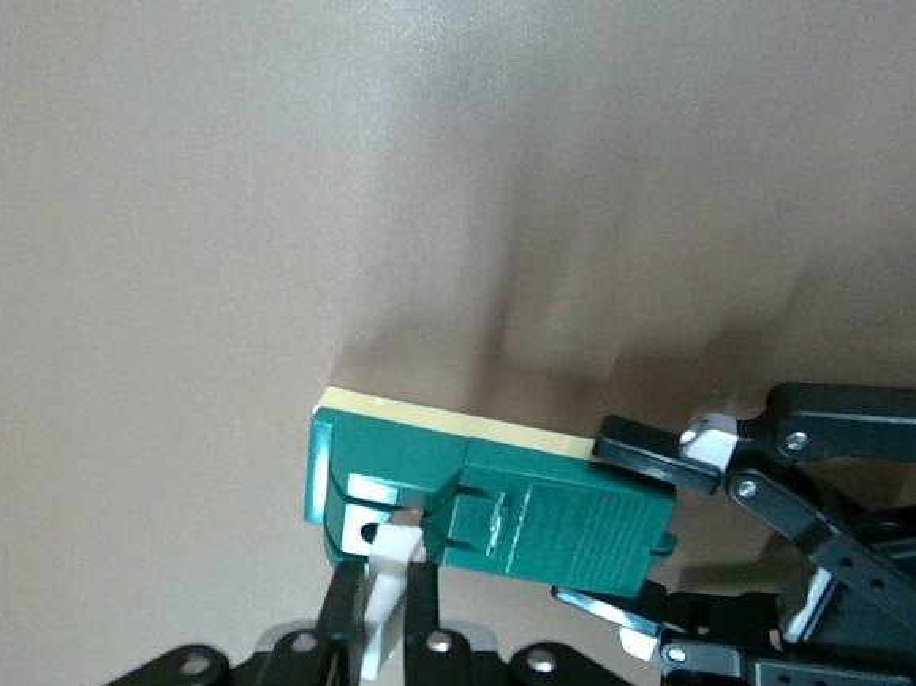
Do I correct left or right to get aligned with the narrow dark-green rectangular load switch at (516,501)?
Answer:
Right
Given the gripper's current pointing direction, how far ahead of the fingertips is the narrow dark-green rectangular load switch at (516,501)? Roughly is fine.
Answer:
30 mm
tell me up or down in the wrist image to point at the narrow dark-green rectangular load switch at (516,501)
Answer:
Up
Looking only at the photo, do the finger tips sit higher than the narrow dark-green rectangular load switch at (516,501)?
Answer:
No
